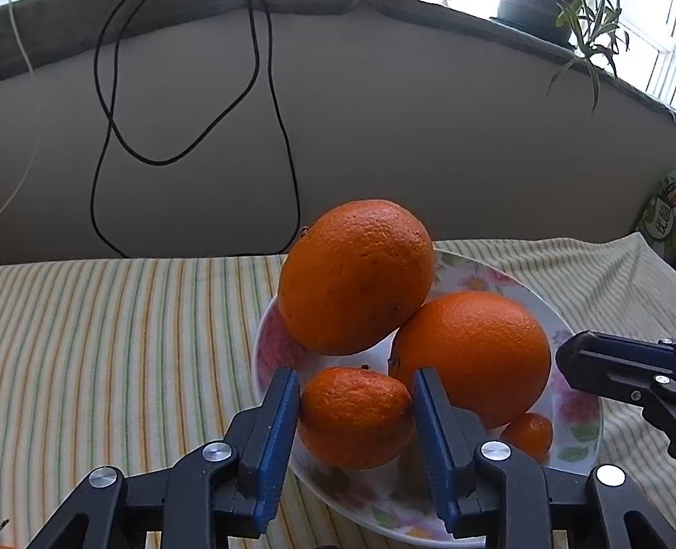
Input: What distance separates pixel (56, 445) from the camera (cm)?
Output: 13.7 cm
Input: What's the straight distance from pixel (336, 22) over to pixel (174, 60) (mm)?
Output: 164 mm
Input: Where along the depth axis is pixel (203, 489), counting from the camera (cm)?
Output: 6.6 cm
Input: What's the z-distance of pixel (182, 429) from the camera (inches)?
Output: 6.4 in
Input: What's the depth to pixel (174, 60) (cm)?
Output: 31.4 cm
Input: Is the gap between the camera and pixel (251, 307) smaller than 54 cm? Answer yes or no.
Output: yes
